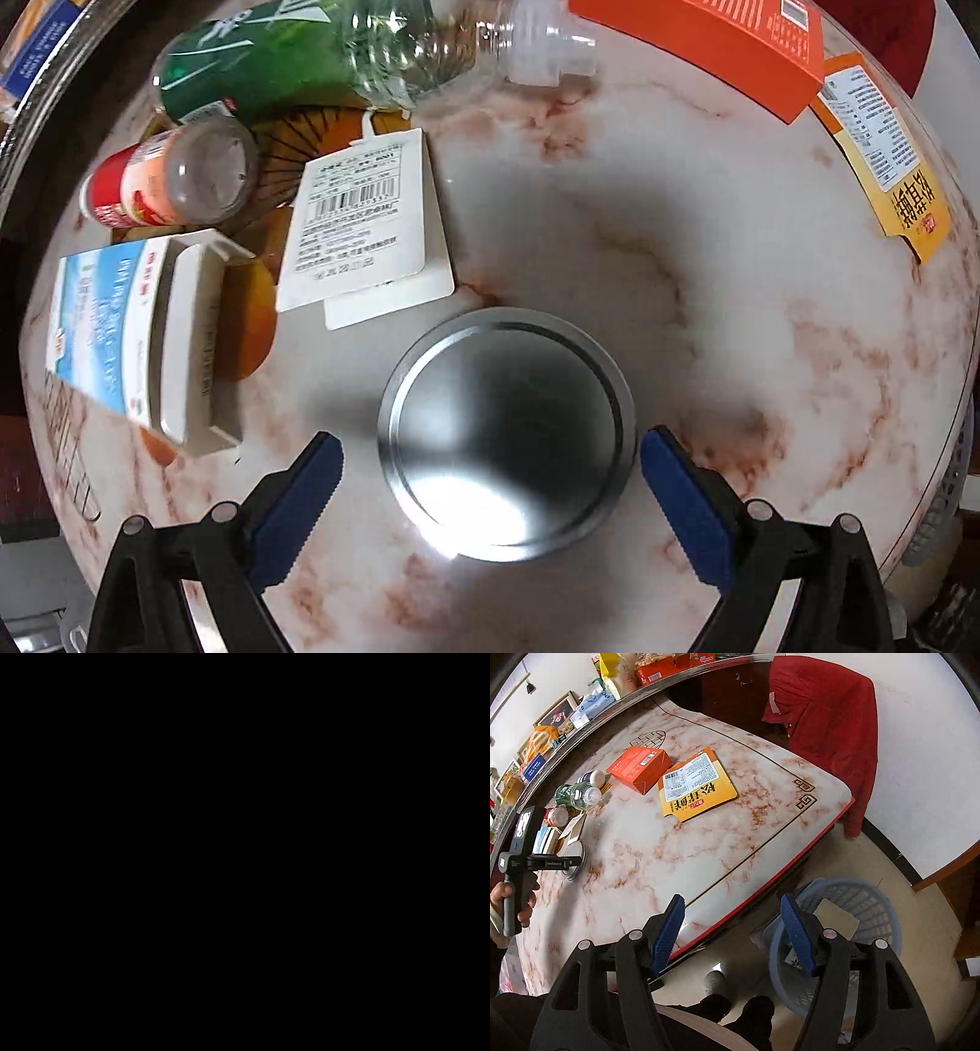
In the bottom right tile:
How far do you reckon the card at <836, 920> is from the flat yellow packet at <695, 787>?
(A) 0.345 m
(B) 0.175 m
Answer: A
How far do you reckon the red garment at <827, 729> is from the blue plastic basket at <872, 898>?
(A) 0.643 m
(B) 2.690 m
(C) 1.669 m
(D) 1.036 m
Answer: A
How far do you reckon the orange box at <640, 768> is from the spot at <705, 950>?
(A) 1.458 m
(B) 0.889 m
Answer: B
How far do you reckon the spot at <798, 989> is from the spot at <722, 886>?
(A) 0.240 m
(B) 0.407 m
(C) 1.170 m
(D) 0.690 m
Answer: A
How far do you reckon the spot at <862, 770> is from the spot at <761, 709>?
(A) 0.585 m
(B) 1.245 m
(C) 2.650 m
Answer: A
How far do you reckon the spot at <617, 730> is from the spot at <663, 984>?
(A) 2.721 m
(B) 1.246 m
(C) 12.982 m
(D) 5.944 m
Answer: B
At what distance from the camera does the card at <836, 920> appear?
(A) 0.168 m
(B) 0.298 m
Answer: B
